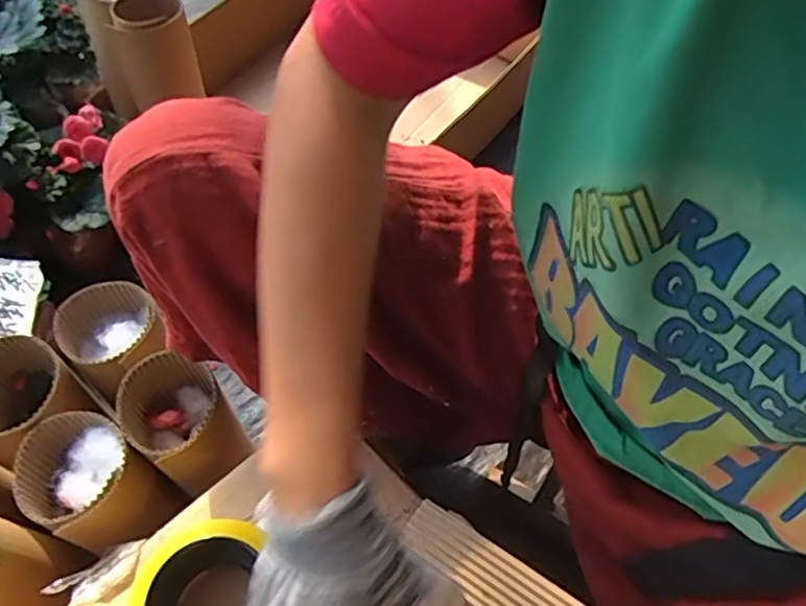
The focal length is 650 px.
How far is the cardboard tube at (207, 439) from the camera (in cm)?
57.0
